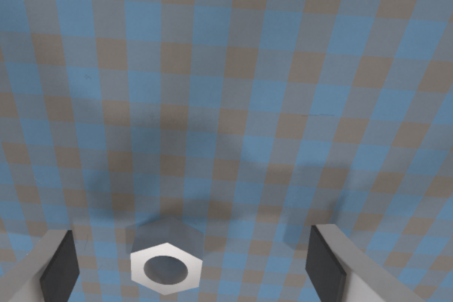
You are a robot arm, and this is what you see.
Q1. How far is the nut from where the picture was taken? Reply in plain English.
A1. Looks like 0.173 meters.

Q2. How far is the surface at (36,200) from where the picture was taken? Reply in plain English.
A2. Looks like 0.162 meters.

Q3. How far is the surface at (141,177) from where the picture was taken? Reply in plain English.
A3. Looks like 0.150 meters.

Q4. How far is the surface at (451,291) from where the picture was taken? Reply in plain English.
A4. Looks like 0.179 meters.

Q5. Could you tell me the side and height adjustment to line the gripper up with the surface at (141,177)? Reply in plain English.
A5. Move 0.022 meters to the left and 0.032 meters up to align with the surface at (141,177).

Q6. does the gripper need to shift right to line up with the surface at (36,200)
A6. nope

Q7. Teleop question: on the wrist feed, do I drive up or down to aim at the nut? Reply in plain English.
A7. Should be down.

